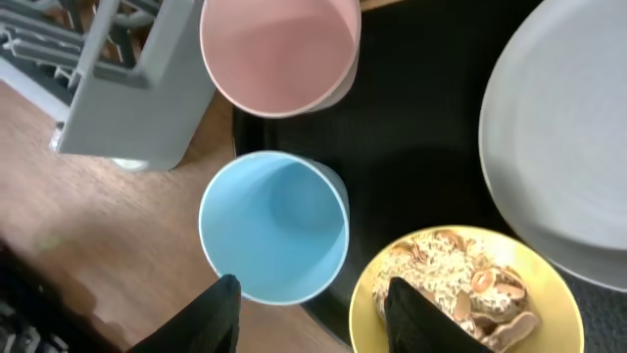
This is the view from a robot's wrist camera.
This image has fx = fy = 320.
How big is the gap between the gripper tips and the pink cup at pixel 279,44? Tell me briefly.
About 16.8 cm.
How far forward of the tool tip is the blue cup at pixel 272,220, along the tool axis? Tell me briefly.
Still 12.0 cm.
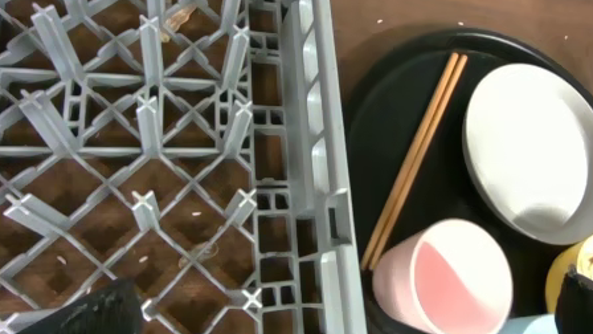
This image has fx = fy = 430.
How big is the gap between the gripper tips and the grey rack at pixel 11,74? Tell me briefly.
About 30.7 cm.
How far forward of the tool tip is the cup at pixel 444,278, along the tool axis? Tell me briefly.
Still 16.6 cm.
